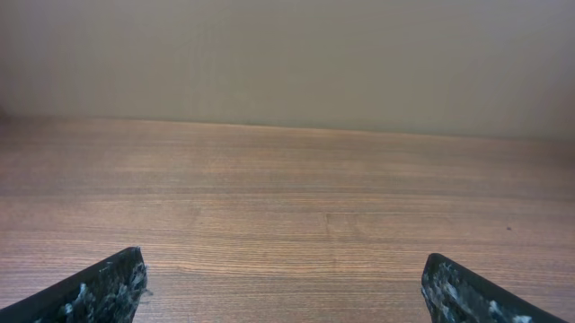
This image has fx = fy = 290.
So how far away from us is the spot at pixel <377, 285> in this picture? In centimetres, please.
approximately 29.3 centimetres
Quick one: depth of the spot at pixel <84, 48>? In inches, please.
approximately 21.6 inches
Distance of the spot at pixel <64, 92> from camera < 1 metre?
yes
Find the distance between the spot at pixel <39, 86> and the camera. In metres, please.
approximately 0.581 metres
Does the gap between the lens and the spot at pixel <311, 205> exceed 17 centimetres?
yes
